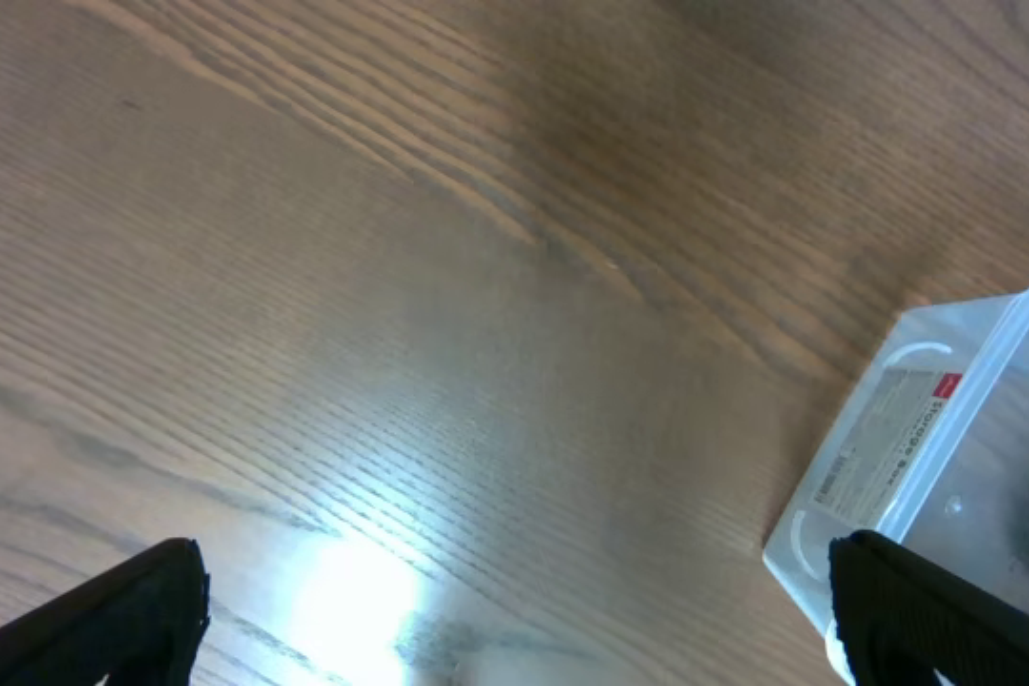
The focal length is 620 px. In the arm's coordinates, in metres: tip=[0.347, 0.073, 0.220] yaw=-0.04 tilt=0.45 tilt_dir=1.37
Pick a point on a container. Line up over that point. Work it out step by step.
Container: pixel (978, 460)
Spot straight below the gripper: (503, 403)
Gap right in the picture ≈ 0.265 m
Gap up in the picture ≈ -0.031 m
Picture right, in the arm's axes = (cos(yaw), sin(yaw)) = (cos(-0.04), sin(-0.04)) = (0.999, -0.040)
Picture up, in the arm's axes = (-sin(yaw), cos(yaw)) = (0.040, 0.999)
Move = gap right × picture right + gap up × picture up = 0.265 × (0.999, -0.040) + (-0.031) × (0.040, 0.999) = (0.263, -0.042) m
Goal = tip + move = (0.347, 0.073) + (0.263, -0.042) = (0.610, 0.031) m
Length of the move = √(0.263² + (-0.042)²) = 0.266 m
Lined up to begin with (within 0.02 m)? 0.266 ≥ 0.02, so no
